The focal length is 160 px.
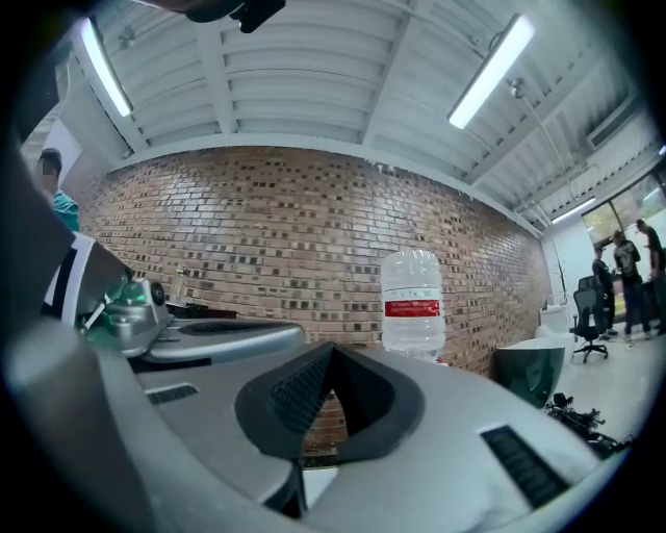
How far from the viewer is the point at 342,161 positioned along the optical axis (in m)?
1.25

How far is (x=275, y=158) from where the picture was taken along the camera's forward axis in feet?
3.71

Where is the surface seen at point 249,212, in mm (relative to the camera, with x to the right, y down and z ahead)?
(-573, -331, 949)

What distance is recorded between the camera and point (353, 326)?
2.862 feet

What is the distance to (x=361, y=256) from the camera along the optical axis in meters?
1.01

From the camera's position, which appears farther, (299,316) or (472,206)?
(472,206)

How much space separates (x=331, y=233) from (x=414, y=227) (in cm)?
70.2

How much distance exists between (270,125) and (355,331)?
2095 millimetres

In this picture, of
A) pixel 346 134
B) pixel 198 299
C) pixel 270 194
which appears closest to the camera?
pixel 198 299

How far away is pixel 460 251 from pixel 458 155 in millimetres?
1394

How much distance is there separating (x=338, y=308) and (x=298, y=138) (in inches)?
61.12

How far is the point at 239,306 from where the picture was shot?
782 mm

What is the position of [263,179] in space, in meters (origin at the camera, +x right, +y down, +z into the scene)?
(-0.537, -0.626, 1.047)

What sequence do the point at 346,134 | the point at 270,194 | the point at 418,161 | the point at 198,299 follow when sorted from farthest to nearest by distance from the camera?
the point at 418,161 → the point at 346,134 → the point at 270,194 → the point at 198,299

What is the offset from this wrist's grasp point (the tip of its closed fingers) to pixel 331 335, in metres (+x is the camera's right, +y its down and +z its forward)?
(-0.012, 0.362, 0.728)

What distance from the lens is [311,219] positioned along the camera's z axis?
3.352 ft

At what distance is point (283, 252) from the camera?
920 millimetres

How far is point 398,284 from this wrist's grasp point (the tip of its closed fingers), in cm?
47.4

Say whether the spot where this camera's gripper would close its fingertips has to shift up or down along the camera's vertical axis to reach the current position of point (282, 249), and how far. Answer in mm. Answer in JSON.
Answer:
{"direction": "up", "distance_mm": 131}

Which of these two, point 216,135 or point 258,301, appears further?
point 216,135

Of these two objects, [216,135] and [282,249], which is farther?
[216,135]

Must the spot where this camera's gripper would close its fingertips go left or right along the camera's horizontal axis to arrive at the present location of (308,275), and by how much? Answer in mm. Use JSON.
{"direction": "left", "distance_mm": 147}

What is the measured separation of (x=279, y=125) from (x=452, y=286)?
229.2 cm

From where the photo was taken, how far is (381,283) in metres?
0.62

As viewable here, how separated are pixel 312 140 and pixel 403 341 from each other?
5.662ft

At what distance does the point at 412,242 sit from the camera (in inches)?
44.69

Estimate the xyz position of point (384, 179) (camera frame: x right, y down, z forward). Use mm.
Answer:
(449, -746, 1285)
